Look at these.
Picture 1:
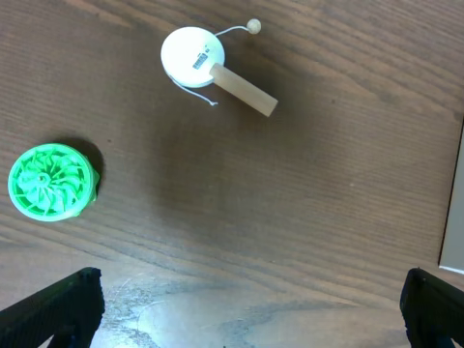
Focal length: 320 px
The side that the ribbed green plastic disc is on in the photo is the left.
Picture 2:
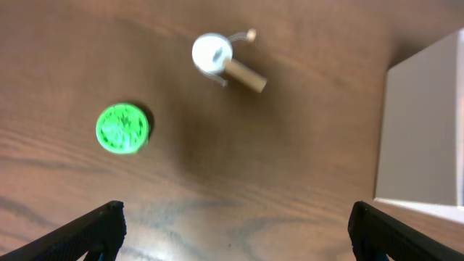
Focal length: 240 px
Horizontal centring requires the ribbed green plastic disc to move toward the right.
